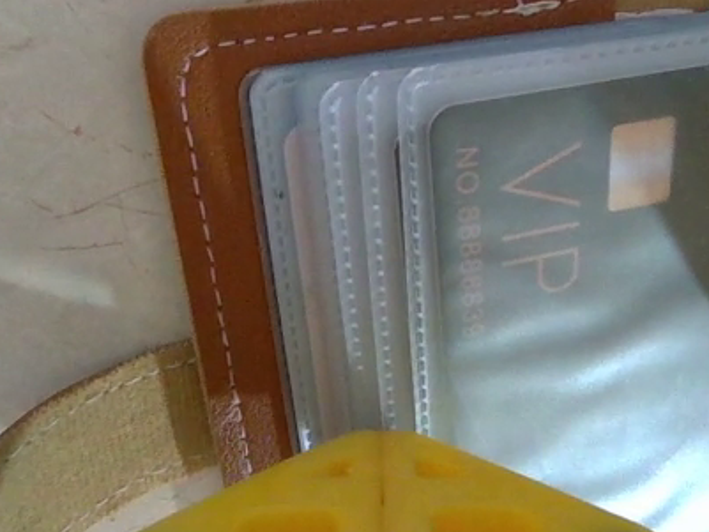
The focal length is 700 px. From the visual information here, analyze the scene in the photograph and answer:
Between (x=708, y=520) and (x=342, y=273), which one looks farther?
(x=708, y=520)

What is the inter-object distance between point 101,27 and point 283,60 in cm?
2.0

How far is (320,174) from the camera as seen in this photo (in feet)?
0.250

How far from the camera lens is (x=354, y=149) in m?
0.074

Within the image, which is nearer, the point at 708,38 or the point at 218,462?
the point at 708,38

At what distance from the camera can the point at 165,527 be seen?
0.227ft

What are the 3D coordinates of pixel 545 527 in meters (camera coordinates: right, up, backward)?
(0.018, -0.025, -0.068)

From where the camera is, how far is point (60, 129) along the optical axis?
0.079 m

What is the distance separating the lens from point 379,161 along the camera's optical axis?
0.246ft

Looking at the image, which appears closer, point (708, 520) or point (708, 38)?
point (708, 38)

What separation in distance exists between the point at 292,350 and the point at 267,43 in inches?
1.51

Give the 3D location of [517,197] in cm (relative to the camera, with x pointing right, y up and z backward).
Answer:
(1.9, 0.8, -7.9)

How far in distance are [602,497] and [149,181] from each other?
0.078 m

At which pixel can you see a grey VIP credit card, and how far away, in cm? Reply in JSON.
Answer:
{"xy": [600, 294], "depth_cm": 8.8}

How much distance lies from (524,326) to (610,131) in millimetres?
26

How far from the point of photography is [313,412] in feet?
0.307

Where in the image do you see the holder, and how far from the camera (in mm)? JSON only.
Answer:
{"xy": [36, 472], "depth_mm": 85}

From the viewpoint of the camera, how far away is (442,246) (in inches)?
3.15

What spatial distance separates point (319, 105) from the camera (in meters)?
0.073
